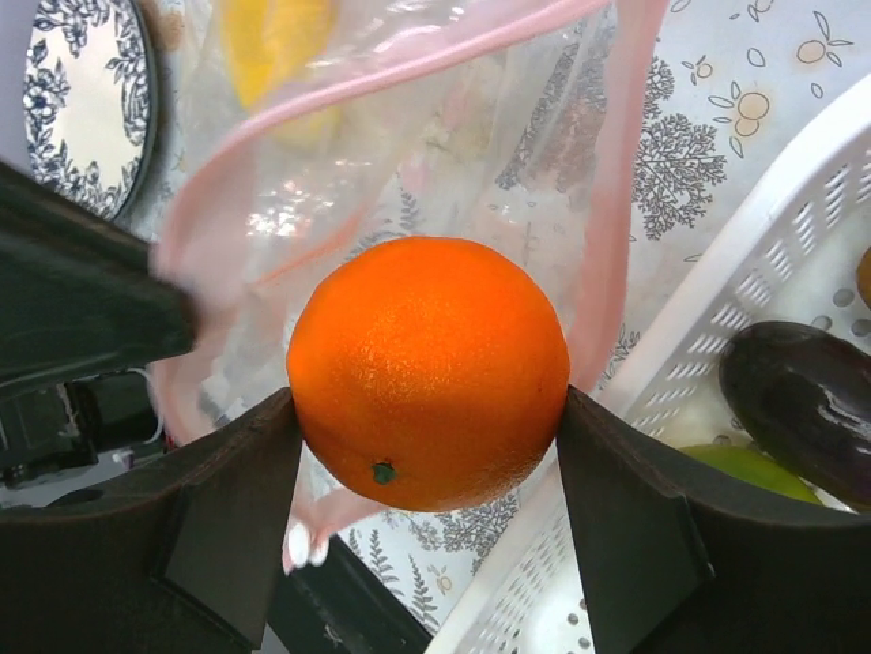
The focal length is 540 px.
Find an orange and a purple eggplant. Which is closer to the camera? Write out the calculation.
Orange: pixel (428, 354), depth ≈ 11.7 cm
Purple eggplant: pixel (794, 382), depth ≈ 17.2 cm
Compare the depths: 11.7 < 17.2
Answer: orange
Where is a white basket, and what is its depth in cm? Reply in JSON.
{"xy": [784, 258], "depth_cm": 17.1}
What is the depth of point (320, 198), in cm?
29.9
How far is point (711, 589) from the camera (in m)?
0.066
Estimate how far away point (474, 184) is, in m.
0.278
